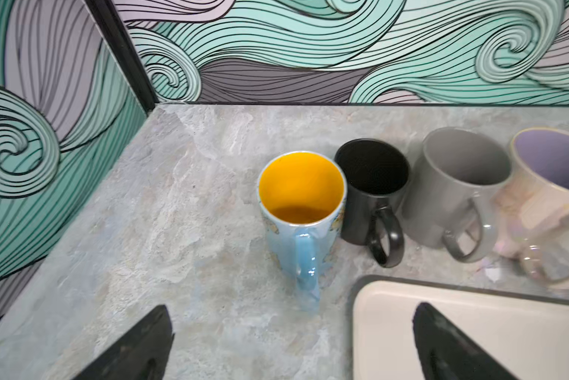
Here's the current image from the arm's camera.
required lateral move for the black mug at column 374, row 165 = right
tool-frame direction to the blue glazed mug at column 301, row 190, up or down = down
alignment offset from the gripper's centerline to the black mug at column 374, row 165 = right 0.103 meters, down 0.049 meters
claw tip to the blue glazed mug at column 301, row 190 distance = 0.201 meters
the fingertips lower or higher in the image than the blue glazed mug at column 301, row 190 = lower
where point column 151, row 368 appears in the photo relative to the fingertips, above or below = below
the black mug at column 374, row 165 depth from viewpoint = 0.312 meters
